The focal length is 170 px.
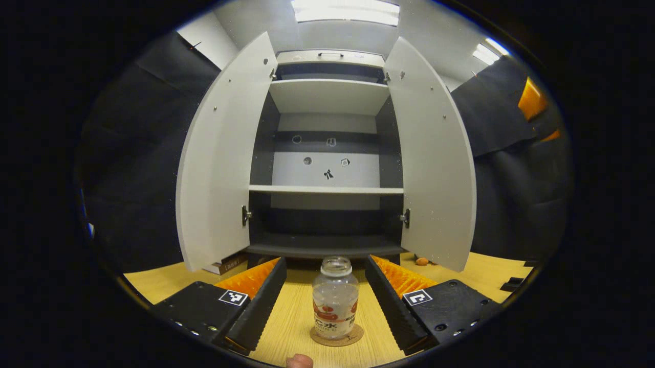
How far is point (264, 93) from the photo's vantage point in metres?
0.447

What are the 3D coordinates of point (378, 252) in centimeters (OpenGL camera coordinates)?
(14.6, -20.8, -40.5)

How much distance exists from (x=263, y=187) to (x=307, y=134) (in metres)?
0.406

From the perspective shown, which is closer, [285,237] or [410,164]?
[410,164]

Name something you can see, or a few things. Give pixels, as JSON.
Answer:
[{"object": "tabletop", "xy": [291, 317]}, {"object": "coaster", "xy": [337, 341]}]

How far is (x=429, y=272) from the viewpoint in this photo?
41.1 cm

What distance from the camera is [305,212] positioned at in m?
0.655

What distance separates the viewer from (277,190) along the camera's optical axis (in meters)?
0.412

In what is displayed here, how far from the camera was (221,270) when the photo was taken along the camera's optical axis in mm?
371

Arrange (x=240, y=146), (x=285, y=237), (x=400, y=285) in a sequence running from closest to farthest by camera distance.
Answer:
(x=400, y=285), (x=240, y=146), (x=285, y=237)

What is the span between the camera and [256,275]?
102 mm

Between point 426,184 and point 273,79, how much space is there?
66.8 cm

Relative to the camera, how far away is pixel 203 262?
0.201m

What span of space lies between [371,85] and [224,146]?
0.542 meters

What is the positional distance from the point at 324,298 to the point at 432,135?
0.397 meters

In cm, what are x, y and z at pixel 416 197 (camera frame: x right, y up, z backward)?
(23.0, -3.3, -37.2)

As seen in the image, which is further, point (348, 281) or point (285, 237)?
point (285, 237)

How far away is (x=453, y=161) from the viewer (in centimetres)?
23.7
